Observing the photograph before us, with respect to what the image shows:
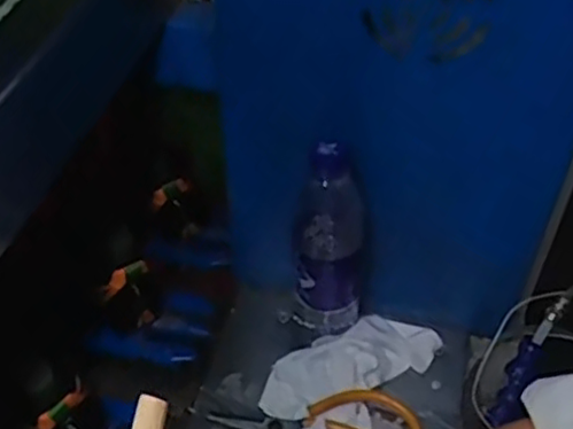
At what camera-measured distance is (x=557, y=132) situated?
644 millimetres

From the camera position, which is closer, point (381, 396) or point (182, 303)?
point (381, 396)

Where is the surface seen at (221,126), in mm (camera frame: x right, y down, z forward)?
(-58, -78, 663)

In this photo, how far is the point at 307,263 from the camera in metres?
0.66

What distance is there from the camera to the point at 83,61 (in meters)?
0.64

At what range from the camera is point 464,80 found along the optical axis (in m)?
0.64

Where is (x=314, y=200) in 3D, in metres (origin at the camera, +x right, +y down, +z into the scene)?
(0.023, -0.012, 0.632)

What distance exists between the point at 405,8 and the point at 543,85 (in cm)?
14.1

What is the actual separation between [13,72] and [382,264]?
0.47 m

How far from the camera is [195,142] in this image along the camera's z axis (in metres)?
0.73

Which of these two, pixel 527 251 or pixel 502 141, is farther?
pixel 527 251

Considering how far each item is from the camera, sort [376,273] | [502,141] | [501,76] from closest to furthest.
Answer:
[501,76] → [502,141] → [376,273]

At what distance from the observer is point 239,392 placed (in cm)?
70.1

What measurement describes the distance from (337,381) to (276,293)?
13.3 centimetres

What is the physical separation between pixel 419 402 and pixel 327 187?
0.23 meters

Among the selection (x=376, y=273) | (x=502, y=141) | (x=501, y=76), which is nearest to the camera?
(x=501, y=76)

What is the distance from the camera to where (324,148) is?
597 mm

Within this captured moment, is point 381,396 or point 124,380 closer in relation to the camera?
point 381,396

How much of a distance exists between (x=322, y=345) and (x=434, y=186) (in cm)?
19.8

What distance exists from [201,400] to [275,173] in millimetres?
223

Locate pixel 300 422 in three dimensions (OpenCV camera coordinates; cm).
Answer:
(1.2, 18.5, 66.6)

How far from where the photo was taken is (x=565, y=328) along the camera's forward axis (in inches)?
27.44

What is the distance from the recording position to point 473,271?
80.3cm
